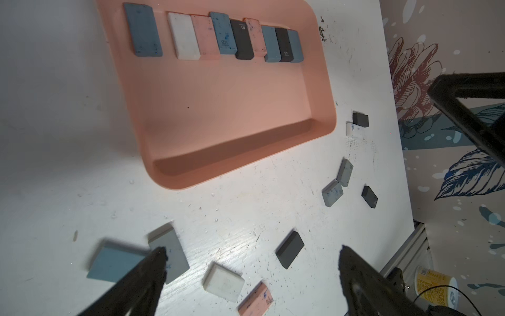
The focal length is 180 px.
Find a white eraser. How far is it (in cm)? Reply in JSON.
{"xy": [181, 23], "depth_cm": 19.6}
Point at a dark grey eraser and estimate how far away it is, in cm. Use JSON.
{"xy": [288, 251], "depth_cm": 25.6}
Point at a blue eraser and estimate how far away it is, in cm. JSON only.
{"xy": [272, 57], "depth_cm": 25.9}
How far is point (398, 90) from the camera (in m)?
0.534
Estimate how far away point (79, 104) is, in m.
0.157
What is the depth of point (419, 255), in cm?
50.9
